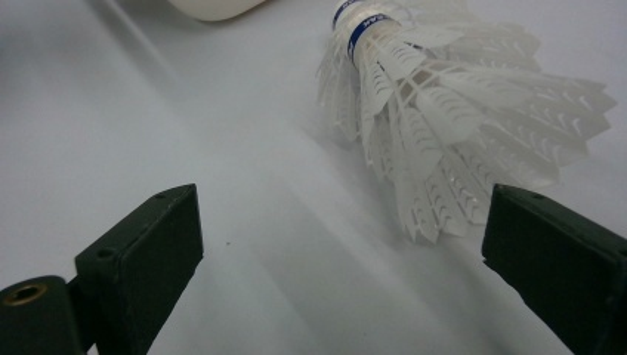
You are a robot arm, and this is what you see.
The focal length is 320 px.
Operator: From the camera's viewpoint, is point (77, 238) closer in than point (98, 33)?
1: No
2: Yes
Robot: 2
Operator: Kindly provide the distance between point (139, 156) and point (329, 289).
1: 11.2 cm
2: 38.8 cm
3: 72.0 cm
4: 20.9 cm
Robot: 1
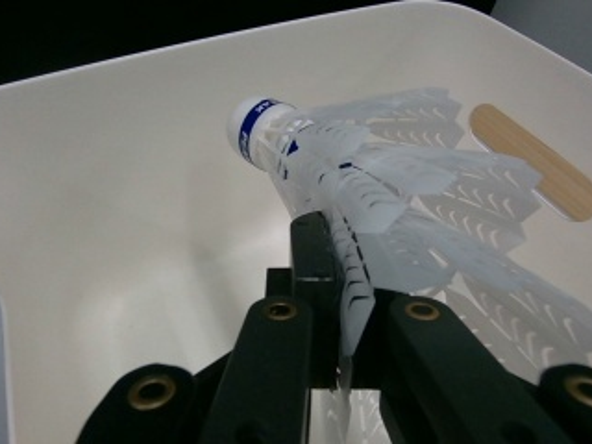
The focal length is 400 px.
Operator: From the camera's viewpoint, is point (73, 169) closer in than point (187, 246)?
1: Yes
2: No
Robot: 1
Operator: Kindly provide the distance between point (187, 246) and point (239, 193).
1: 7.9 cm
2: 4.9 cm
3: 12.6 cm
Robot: 2
